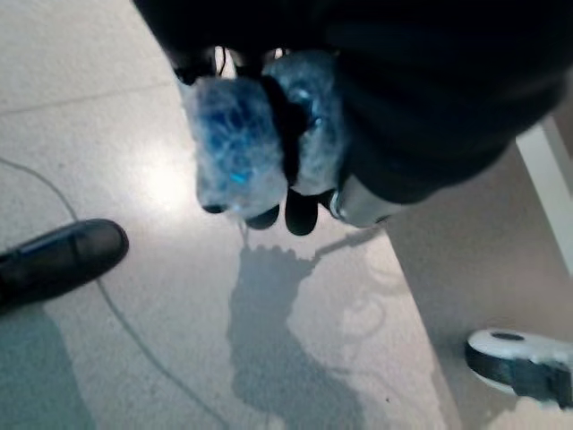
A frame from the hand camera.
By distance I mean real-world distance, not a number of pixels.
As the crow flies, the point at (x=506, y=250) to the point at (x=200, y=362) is 57.1 centimeters.
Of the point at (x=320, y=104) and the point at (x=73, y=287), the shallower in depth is the point at (x=320, y=104).
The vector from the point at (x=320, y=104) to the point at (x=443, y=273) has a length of 49.5 centimeters.
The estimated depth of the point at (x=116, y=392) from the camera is 33.2 centimeters.
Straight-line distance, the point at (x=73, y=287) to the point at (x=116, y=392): 13.5 centimeters.
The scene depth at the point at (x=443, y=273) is 48.9 centimeters.
